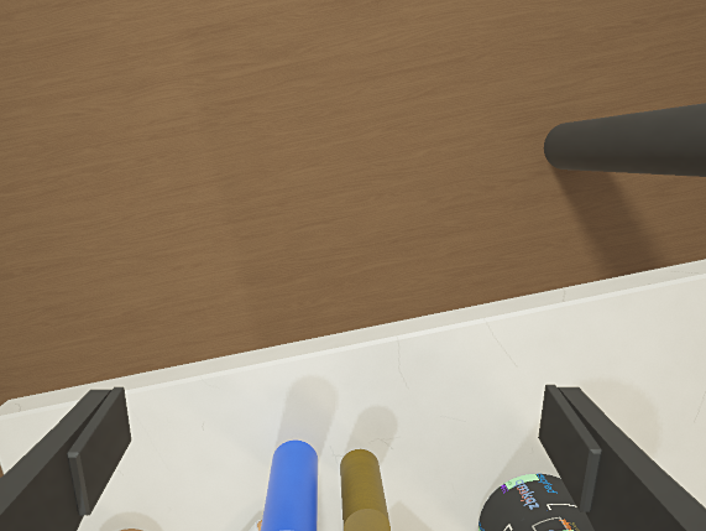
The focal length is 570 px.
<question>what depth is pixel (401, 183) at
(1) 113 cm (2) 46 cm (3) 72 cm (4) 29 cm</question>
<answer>1</answer>
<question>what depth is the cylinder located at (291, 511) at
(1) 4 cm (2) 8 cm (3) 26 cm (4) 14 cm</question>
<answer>3</answer>
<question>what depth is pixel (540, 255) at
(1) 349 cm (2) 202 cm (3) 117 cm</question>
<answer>3</answer>
